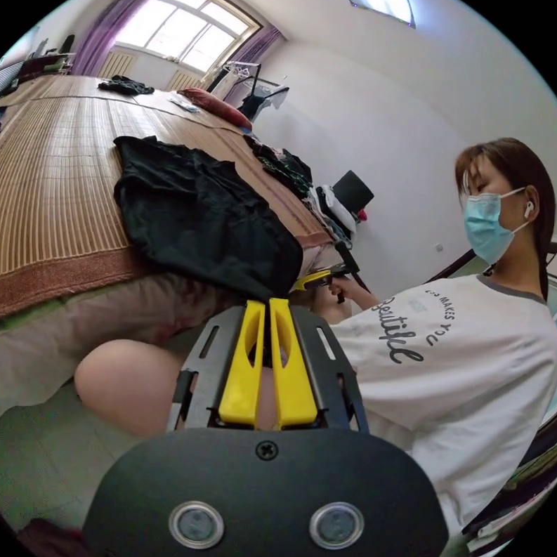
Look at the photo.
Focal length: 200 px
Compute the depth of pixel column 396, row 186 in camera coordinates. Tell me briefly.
Close to 2.94m.

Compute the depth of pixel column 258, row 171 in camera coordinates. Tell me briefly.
Close to 1.11m.

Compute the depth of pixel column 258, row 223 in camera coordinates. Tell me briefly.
Close to 0.69m.

